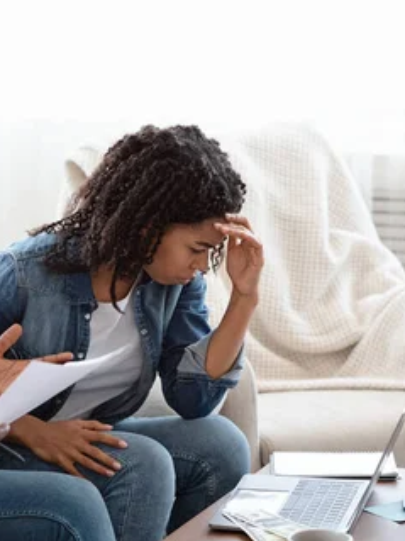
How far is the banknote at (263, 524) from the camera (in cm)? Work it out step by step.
Edges: (223, 510), (294, 533)
Physical span ≈ 10.5 cm
Span in the image = √((294 − 223)² + (533 − 510)²) = 75 px
Focal length ≈ 2950 px
Depth = focal length × physical span / span in the image = 2950 × 10.5 / 75 = 413.0 cm
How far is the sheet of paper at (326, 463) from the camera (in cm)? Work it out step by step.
Edges: (269, 462), (397, 466)
Physical span ≈ 19.3 cm
Span in the image = √((397 − 269)² + (466 − 462)²) = 128 px
Depth = focal length × physical span / span in the image = 2950 × 19.3 / 128 = 444.8 cm
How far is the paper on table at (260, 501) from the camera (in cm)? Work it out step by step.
Edges: (229, 499), (285, 502)
Physical span ≈ 8.0 cm
Span in the image = √((285 − 229)² + (502 − 499)²) = 56 px
Depth = focal length × physical span / span in the image = 2950 × 8.0 / 56 = 421.4 cm
